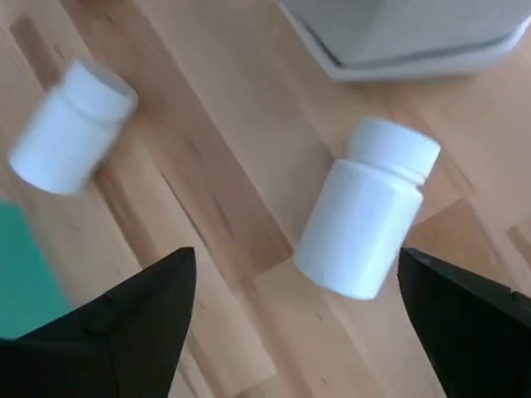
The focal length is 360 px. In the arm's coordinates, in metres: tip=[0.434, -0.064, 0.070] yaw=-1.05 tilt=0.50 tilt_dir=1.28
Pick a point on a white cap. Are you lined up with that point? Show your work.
White cap: at (388, 145)
Where the gripper would land: (329, 244)
Offset right in the image: about 0.024 m
Offset up in the image: about 0.039 m
Image right, in the arm's axes = (cos(yaw), sin(yaw)) = (cos(-1.05), sin(-1.05)) = (0.498, -0.867)
Image up, in the arm's axes = (-sin(yaw), cos(yaw)) = (0.867, 0.498)
Move = offset right * image right + offset up * image up = 0.024 * (0.498, -0.867) + 0.039 * (0.867, 0.498) = (0.046, -0.001) m
Goal = tip + move = (0.434, -0.064) + (0.046, -0.001) = (0.480, -0.065) m
Distance to move = sqrt(0.046^2 + (-0.001)^2) = 0.046 m
Lined up (within 0.02 m)? 0.046 >= 0.02, so no
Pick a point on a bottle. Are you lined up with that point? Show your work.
Bottle: at (366, 208)
Where the gripper would land: (329, 244)
Offset right in the image: about 0.016 m
Offset up in the image: about 0.015 m
Image right, in the arm's axes = (cos(yaw), sin(yaw)) = (cos(-1.05), sin(-1.05)) = (0.498, -0.867)
Image up, in the arm's axes = (-sin(yaw), cos(yaw)) = (0.867, 0.498)
Move = offset right * image right + offset up * image up = 0.016 * (0.498, -0.867) + 0.015 * (0.867, 0.498) = (0.021, -0.006) m
Goal = tip + move = (0.434, -0.064) + (0.021, -0.006) = (0.455, -0.070) m
Distance to move = sqrt(0.021^2 + (-0.006)^2) = 0.022 m
Lined up (within 0.02 m)? 0.022 >= 0.02, so no
